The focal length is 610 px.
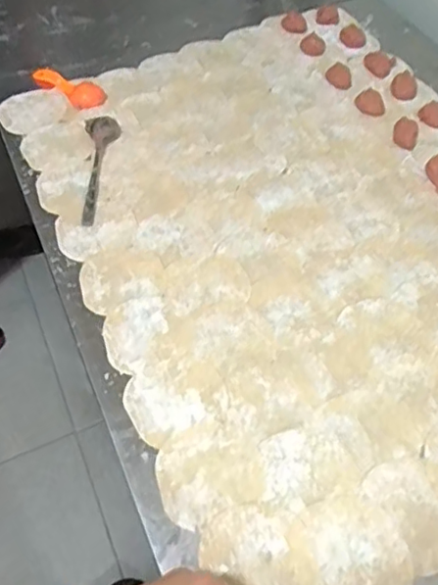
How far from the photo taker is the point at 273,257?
2.073 ft

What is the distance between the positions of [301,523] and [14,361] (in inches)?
44.23

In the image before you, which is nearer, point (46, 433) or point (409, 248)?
point (409, 248)

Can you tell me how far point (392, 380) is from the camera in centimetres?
55.0

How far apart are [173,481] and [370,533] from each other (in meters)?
0.154

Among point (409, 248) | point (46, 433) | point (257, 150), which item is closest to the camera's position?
point (409, 248)

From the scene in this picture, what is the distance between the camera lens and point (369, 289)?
60.5 centimetres

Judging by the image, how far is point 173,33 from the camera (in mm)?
866

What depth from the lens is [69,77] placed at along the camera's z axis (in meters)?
0.792

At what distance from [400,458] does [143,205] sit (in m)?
0.360

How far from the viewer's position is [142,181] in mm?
689

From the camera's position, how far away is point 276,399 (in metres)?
0.539

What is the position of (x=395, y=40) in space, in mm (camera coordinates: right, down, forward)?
(250, -357, 856)

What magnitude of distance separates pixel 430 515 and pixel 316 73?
1.827 feet

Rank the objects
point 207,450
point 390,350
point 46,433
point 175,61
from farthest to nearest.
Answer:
point 46,433 → point 175,61 → point 390,350 → point 207,450

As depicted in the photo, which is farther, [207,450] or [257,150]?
[257,150]

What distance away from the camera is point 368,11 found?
88.7 cm

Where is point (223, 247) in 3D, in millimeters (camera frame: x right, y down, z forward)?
(5, -47, 636)

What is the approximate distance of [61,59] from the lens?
0.818 meters

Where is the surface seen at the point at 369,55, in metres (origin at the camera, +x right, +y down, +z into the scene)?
(0.202, -0.318, 0.810)

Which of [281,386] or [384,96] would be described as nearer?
[281,386]

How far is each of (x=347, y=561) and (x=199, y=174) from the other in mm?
419

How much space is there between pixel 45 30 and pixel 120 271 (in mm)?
450
